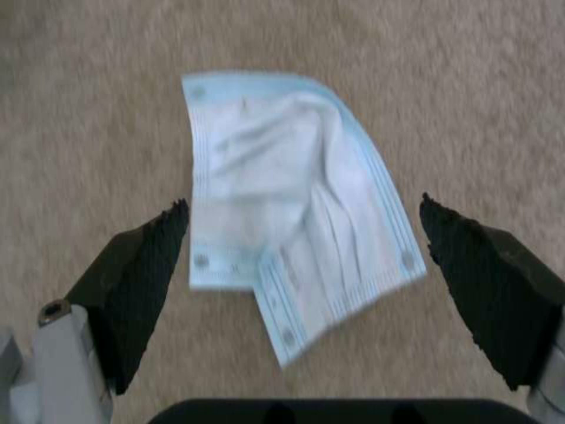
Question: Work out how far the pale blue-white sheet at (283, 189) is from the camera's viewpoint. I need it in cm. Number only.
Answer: 14.2

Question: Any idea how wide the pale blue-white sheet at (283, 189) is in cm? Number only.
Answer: 10.1

